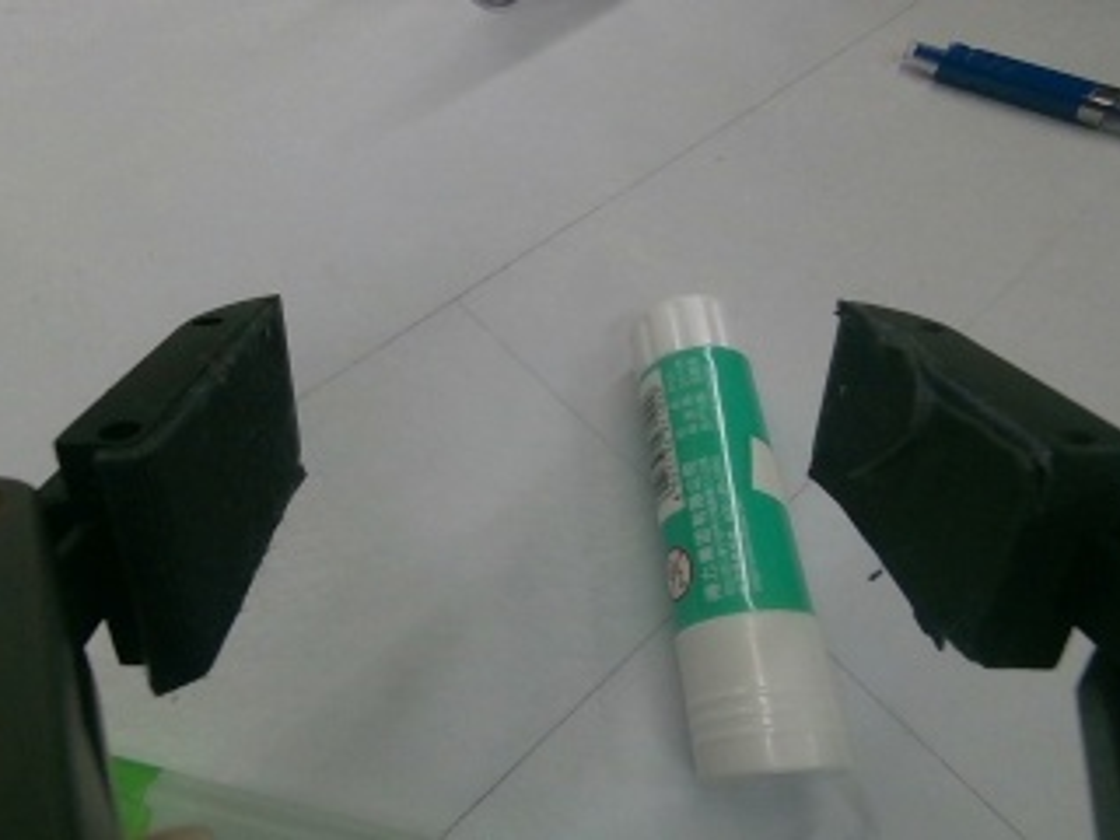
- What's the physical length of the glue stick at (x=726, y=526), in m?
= 0.093
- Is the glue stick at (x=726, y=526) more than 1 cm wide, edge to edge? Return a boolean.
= true
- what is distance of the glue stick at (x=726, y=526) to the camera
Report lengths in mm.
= 139
